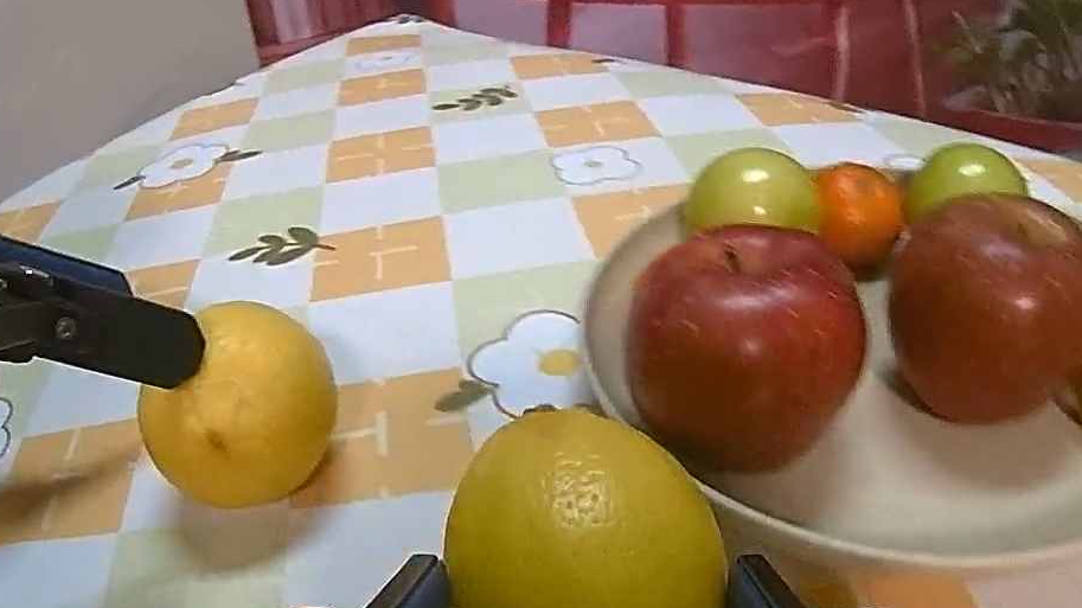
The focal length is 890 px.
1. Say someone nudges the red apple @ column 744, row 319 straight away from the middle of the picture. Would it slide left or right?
right
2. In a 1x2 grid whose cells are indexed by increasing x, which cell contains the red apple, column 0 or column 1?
column 1
